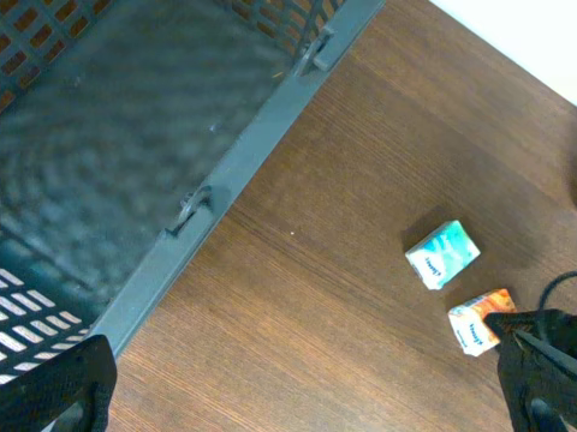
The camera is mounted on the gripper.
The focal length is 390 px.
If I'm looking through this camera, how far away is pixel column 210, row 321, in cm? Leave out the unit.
43.7
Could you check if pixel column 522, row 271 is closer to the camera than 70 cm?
Yes
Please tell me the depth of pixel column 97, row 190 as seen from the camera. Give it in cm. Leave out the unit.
42.1
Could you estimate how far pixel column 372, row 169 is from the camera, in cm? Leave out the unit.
49.0
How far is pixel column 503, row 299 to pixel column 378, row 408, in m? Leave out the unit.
0.197
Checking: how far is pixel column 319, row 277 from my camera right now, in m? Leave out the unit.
0.459
